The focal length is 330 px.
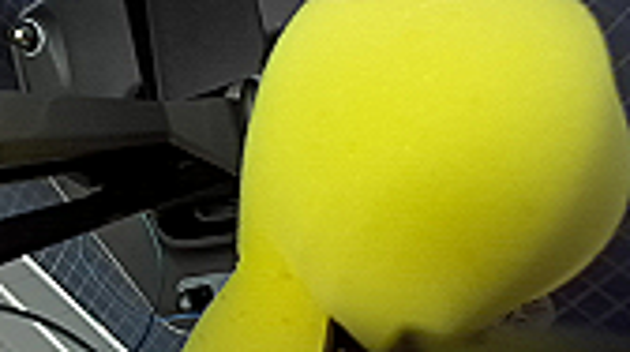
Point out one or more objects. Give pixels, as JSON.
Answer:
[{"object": "sponge", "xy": [433, 170]}]

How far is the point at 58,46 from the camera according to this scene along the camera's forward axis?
48.8cm

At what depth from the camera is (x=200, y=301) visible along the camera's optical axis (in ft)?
1.452

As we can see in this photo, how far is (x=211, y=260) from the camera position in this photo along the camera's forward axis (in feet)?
1.435

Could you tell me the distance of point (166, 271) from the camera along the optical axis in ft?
1.505

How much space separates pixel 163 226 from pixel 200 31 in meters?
0.275

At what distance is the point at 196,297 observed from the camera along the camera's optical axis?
443 millimetres

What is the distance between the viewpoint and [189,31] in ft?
1.529

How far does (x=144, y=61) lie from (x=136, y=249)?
10.63 inches

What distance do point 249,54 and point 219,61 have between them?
0.046 m

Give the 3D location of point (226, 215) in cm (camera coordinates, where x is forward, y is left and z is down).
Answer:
(44.8, 10.8, 5.0)

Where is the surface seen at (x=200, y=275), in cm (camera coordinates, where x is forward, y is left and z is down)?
(44.4, 14.3, 13.1)

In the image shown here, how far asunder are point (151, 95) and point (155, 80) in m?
0.027

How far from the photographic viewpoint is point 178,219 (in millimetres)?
452

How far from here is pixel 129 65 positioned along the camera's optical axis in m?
0.460
